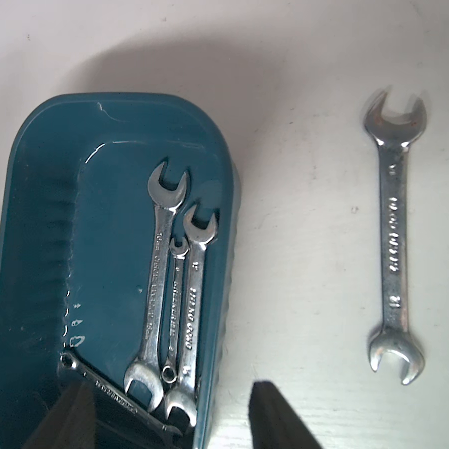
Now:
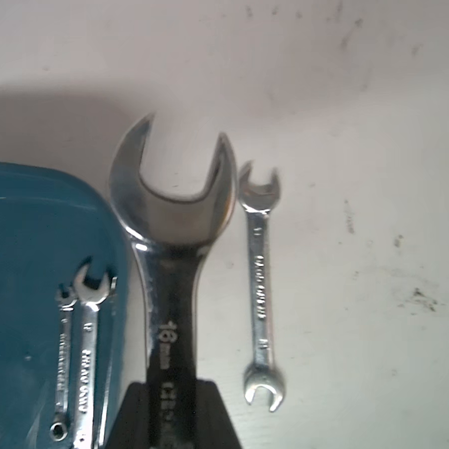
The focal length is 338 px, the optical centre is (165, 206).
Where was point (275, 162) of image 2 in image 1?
[420, 87]
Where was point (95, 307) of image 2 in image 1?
[202, 246]
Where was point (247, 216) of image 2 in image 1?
[379, 151]
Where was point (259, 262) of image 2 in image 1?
[392, 205]
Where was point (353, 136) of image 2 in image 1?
out of view
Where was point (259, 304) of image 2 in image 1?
[391, 254]
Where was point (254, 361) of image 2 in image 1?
[383, 322]
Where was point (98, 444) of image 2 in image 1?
[200, 382]
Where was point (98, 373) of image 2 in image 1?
[202, 312]
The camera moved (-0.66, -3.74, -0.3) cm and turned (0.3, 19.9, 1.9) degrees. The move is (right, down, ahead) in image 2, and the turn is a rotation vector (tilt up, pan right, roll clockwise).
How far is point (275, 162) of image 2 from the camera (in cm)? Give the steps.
In image 1: (420, 87)
Lens distortion: small, but non-square pixels can throw off triangulation
Estimated depth ≈ 23.3 cm
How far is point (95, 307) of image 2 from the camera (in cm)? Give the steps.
In image 1: (202, 246)
Lens distortion: small, but non-square pixels can throw off triangulation
Estimated depth ≈ 24.2 cm
